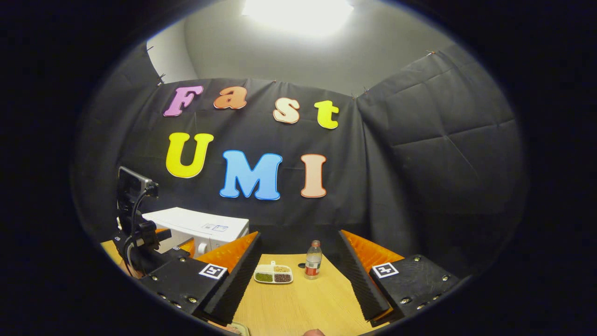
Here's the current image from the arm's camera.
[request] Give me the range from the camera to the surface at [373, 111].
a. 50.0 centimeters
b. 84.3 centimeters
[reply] b
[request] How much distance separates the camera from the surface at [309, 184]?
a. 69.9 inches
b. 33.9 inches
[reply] b
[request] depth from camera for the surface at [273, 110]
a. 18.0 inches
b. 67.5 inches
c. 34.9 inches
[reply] c
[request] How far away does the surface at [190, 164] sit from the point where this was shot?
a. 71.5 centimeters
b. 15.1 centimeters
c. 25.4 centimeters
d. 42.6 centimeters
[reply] a
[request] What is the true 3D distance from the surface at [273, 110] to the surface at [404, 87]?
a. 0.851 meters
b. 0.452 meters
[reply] a
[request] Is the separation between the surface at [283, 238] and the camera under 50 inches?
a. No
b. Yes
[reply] b
